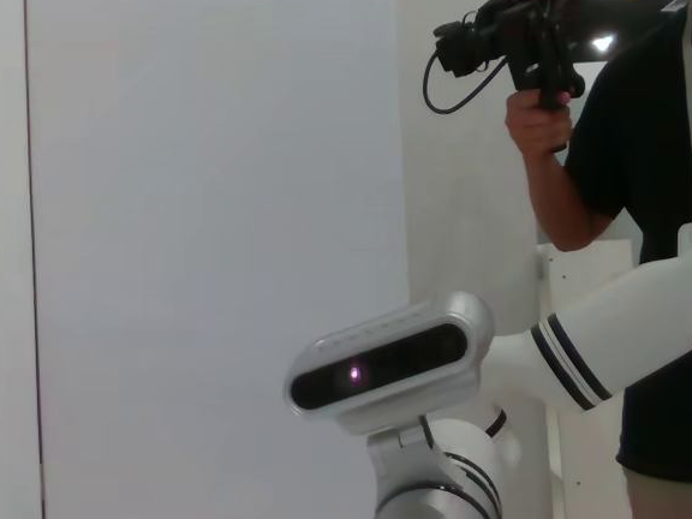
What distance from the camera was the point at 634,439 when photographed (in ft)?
3.32

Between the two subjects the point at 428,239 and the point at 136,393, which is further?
the point at 428,239

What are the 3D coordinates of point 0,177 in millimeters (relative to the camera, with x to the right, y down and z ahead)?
(-329, -79, 702)

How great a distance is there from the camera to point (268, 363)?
773mm

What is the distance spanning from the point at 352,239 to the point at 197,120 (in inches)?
8.08

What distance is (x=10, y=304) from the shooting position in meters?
0.71

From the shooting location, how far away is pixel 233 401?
0.77 metres

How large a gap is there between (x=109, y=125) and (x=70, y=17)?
0.12 metres

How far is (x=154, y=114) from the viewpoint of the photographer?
2.508 ft

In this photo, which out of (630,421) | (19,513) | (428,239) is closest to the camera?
(19,513)

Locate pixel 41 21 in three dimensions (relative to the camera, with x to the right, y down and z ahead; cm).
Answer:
(-31.0, -24.3, 75.0)

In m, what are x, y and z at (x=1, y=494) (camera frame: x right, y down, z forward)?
(-0.319, 0.218, 0.684)

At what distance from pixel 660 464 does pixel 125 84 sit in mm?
812

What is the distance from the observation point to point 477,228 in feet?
5.77

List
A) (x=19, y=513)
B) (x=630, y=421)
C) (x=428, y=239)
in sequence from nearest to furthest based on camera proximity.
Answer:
(x=19, y=513), (x=630, y=421), (x=428, y=239)

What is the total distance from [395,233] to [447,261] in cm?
98.1

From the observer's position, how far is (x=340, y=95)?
0.78 meters

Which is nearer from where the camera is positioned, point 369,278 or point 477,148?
point 369,278

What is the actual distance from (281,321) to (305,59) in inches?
10.98

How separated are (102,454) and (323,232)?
324 millimetres

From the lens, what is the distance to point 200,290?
0.77 metres

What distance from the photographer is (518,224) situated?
1.77m
